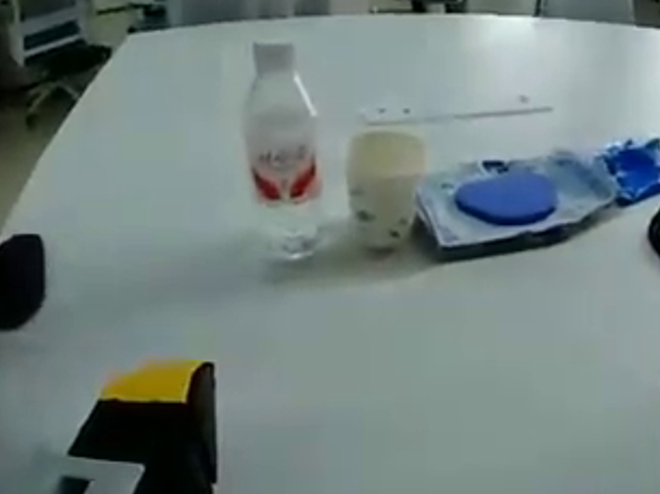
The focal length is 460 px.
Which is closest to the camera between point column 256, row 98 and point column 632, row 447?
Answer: Point column 632, row 447
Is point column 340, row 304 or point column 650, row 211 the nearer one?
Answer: Point column 340, row 304
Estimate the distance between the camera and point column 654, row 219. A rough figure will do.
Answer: 375mm
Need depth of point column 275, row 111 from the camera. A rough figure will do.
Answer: 304mm
